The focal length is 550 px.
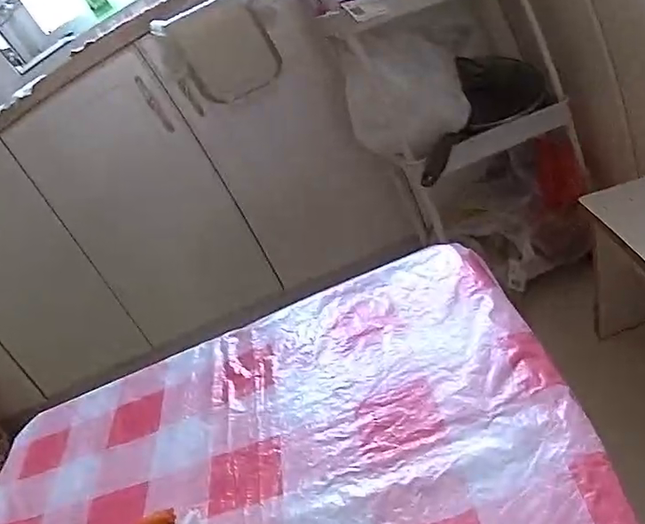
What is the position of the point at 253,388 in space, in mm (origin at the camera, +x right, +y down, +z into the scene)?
(-55, 101, 427)

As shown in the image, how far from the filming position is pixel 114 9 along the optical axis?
1.469 meters

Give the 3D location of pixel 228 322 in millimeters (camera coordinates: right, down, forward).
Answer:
(-232, 149, 1330)

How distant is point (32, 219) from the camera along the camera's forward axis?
3.746ft

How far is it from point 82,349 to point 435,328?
3.810 ft

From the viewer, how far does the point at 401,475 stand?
298 mm

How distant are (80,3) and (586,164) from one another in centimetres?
145.0

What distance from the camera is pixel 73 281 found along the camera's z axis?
4.019ft

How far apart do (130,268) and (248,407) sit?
0.917 metres

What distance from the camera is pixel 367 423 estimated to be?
1.137ft

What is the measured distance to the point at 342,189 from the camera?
1.203 meters

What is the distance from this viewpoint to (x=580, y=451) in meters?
0.261

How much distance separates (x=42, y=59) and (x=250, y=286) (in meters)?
1.012

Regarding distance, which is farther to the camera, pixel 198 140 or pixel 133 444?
pixel 198 140

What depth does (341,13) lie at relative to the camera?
811 millimetres

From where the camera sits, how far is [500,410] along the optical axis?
310 mm

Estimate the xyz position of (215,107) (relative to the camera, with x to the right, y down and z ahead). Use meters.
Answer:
(-0.204, -0.327, 1.099)

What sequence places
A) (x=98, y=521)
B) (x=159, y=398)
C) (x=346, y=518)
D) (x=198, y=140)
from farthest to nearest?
(x=198, y=140) > (x=159, y=398) > (x=98, y=521) > (x=346, y=518)

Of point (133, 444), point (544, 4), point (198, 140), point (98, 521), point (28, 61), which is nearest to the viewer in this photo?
point (98, 521)

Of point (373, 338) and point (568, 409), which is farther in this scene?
point (373, 338)

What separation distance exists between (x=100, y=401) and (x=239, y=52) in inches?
27.37

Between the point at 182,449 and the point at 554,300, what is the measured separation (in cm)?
86.0

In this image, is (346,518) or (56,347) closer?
(346,518)
